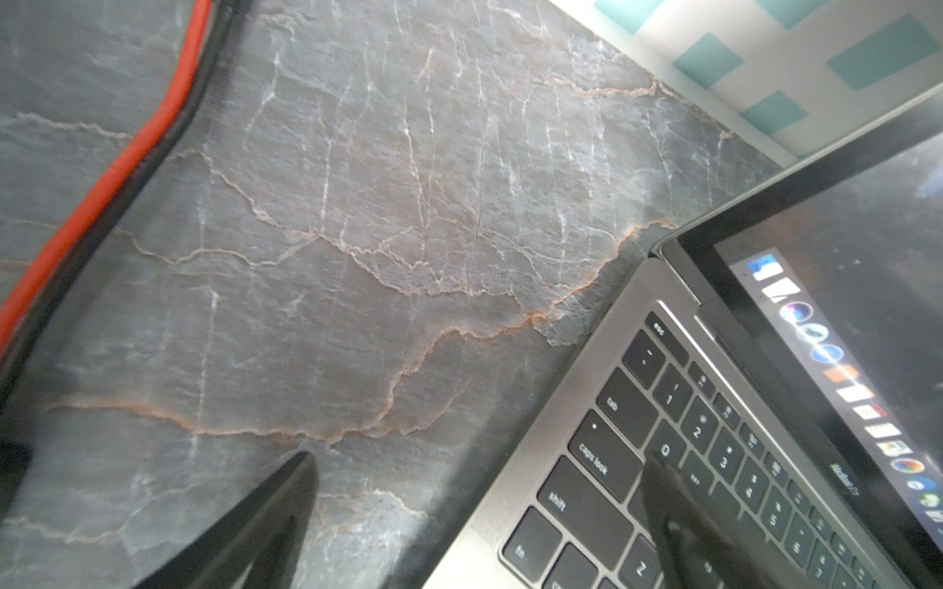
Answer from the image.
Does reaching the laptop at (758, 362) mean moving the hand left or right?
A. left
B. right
B

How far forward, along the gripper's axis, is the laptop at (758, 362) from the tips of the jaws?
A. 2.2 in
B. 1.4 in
A

